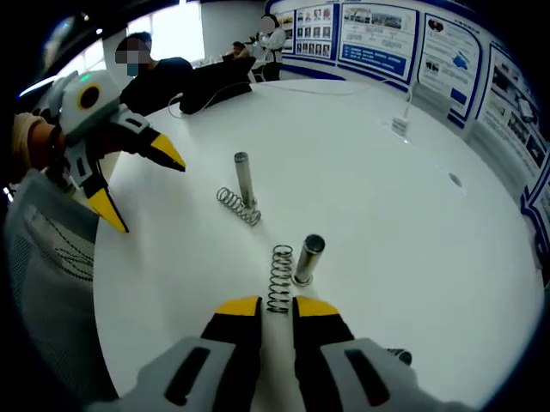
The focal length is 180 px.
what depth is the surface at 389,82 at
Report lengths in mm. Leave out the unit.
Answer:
1411
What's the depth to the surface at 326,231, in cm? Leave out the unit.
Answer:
16.2
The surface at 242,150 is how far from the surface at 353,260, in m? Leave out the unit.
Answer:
0.201
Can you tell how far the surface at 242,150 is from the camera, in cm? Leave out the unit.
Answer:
24.4
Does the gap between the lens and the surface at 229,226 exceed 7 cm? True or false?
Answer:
true
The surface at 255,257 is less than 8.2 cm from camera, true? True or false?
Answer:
false
